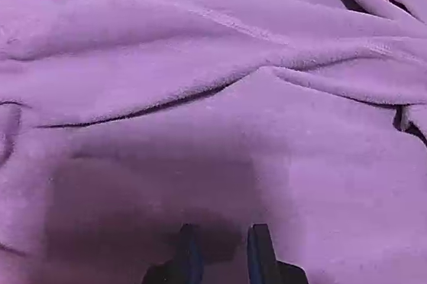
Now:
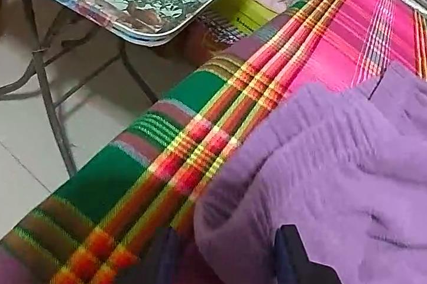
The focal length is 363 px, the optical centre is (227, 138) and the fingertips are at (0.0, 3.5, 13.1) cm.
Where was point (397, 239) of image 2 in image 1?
[58, 119]
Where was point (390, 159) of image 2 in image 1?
[39, 36]
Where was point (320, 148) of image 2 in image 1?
out of view
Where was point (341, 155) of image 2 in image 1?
out of view
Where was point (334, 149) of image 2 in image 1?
out of view
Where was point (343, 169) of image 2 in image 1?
out of view
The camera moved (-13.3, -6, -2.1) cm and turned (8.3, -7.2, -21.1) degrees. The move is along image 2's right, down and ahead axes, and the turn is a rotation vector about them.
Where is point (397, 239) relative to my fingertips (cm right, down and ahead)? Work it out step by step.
In image 1: (58, 119)
Lens distortion: too large to triangulate
Depth: about 16.2 cm
Right of the camera: about 8.4 cm
Down from the camera: about 5.0 cm
Offset = (right, down, depth) - fingertips = (8.4, 5.0, 16.2) - (0.0, 3.5, 13.1) = (8.4, 1.5, 3.1) cm
If I closed now, would that point be between the fingertips? no
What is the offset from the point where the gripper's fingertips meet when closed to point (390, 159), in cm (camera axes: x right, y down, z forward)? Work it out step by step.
In image 1: (39, 36)
Lens distortion: too large to triangulate
Depth: about 18.2 cm
Right of the camera: about 8.8 cm
Down from the camera: about 1.1 cm
Offset = (right, down, depth) - fingertips = (8.8, 1.1, 18.2) - (0.0, 3.5, 13.1) = (8.8, -2.4, 5.1) cm
If I closed now, would that point be between the fingertips? no
